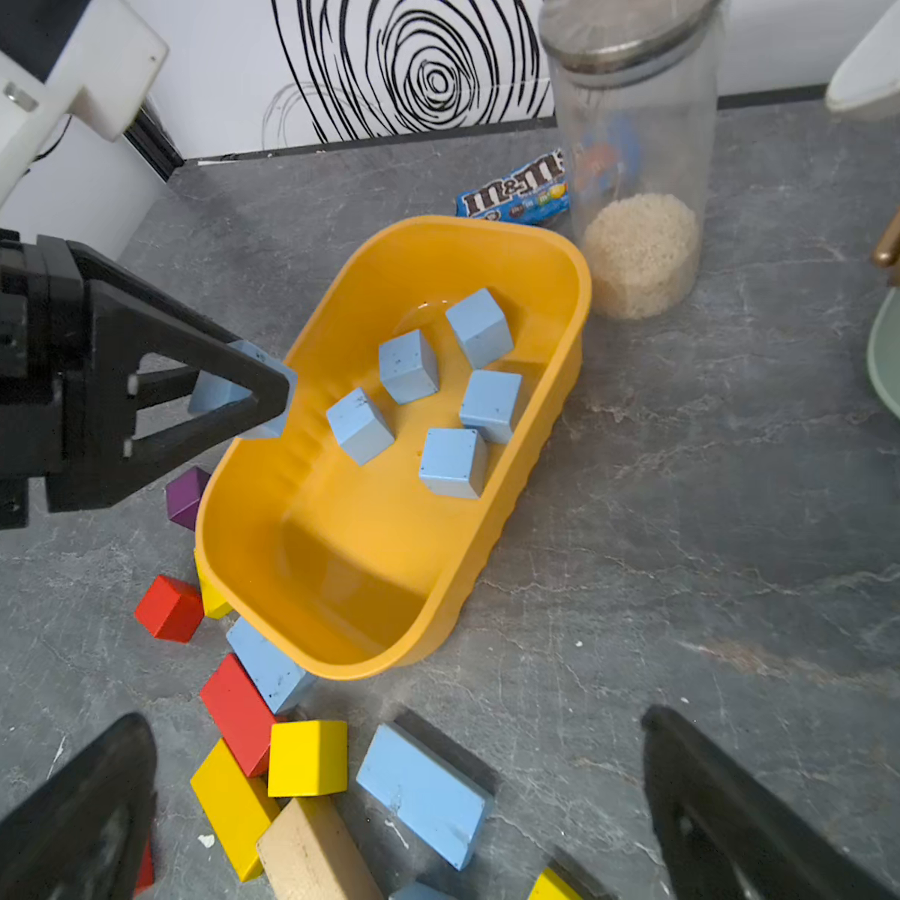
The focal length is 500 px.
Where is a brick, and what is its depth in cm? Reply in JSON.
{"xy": [169, 610], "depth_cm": 32.4}
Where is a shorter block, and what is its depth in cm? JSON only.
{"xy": [309, 745], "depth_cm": 25.0}
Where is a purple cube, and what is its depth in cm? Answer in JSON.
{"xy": [184, 492], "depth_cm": 36.3}
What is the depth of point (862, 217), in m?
0.273
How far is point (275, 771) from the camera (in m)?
0.251
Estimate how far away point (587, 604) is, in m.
0.251
